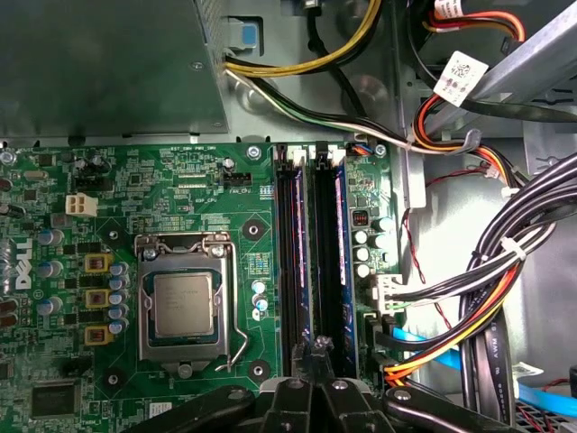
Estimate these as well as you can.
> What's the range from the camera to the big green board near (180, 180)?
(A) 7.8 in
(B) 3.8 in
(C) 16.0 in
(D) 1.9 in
A
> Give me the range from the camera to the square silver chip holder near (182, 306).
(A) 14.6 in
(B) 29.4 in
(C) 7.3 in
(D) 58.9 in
C
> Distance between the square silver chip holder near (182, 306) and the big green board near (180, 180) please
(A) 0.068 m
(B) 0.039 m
A
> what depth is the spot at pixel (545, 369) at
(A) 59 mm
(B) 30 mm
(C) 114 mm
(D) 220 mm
D
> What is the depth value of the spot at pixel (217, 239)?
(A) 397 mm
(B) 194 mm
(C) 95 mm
B
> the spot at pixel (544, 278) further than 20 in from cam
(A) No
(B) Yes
A
